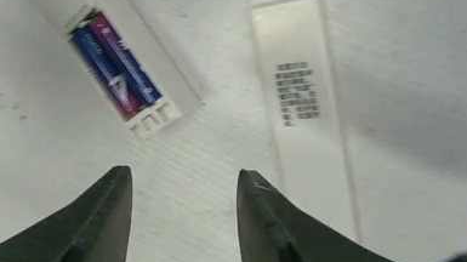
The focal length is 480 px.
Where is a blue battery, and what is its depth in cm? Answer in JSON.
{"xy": [112, 78], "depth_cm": 20.9}
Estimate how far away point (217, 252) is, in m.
0.25
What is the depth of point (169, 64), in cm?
21.4
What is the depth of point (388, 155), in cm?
19.2
